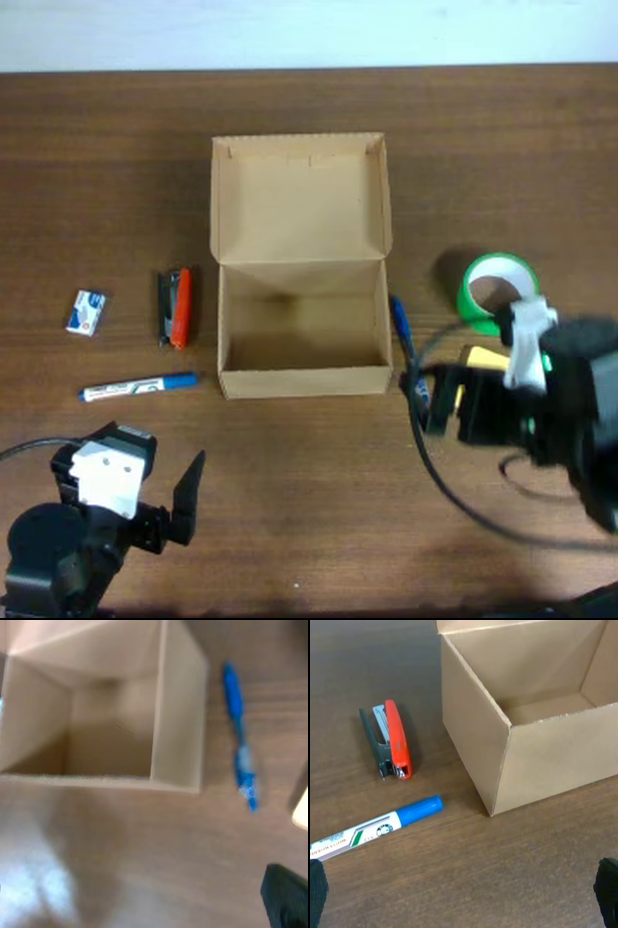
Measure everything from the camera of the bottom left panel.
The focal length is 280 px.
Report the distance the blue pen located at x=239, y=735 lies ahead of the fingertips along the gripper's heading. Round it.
~0.18 m

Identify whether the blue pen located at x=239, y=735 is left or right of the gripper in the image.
Right

